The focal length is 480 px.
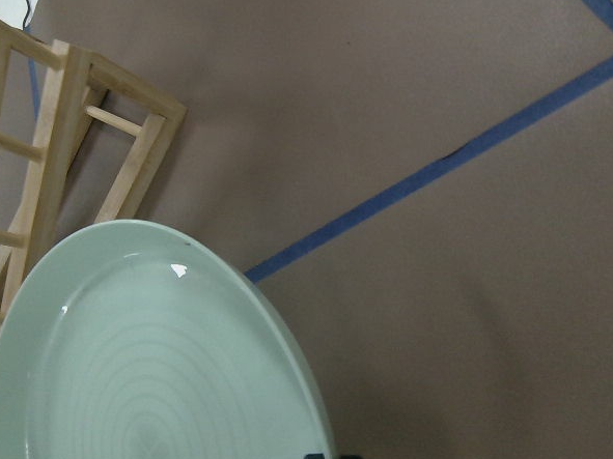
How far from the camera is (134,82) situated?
322mm

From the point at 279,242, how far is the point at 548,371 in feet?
0.516

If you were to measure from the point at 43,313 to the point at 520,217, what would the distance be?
24.9 cm

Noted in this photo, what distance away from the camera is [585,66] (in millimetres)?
234

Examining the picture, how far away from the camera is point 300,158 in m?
0.302

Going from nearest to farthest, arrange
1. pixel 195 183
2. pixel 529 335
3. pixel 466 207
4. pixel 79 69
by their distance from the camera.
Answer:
pixel 529 335, pixel 466 207, pixel 79 69, pixel 195 183

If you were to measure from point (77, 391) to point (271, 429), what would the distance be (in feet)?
0.370

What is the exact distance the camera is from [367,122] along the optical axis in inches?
11.22

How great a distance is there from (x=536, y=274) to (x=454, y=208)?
50 mm

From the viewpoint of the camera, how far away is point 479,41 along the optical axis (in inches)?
10.35

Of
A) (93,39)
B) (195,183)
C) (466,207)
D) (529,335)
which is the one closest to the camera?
(529,335)

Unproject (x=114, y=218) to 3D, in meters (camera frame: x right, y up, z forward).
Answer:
(-0.140, 0.008, 0.350)

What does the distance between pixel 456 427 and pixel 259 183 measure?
0.180 metres

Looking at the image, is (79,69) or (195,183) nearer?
(79,69)

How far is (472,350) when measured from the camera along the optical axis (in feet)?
0.754

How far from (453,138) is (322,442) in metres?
0.170

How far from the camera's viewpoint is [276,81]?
0.326m

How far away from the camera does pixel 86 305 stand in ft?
0.818

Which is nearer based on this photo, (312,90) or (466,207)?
(466,207)

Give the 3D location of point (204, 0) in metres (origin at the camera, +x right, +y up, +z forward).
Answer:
(-0.081, 0.183, 0.382)

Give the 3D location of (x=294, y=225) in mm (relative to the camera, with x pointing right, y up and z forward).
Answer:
(-8, 3, 293)

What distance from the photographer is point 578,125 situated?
0.229 m
